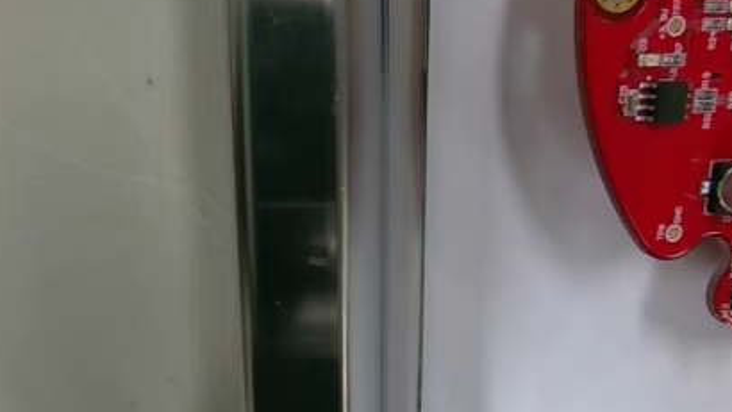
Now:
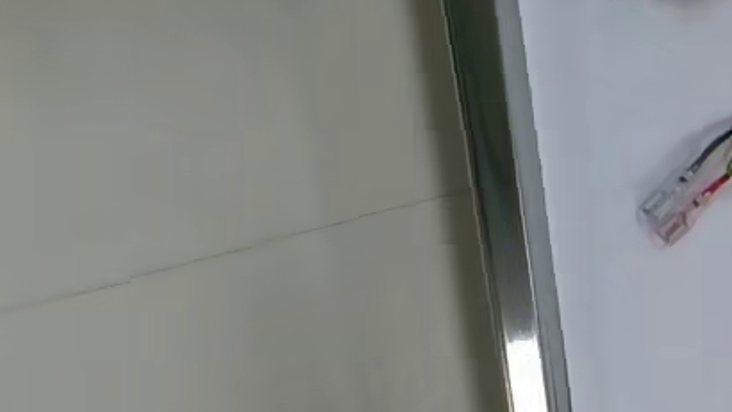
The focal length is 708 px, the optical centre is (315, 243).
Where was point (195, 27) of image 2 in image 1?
out of view
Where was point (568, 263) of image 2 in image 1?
out of view
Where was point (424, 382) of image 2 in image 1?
out of view
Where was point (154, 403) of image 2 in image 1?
out of view
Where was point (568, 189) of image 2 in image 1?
out of view
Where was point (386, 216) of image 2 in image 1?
out of view
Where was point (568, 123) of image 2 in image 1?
out of view
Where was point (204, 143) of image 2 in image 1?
out of view
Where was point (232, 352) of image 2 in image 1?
out of view
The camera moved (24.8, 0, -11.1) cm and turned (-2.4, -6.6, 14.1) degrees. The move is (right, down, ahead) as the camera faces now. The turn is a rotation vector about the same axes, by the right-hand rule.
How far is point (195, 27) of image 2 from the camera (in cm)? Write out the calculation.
In image 1: out of view, so can't triangulate
Depth by eye: about 19.1 cm
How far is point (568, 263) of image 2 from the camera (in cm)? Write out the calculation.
In image 1: out of view, so can't triangulate
Depth by eye: about 21.1 cm
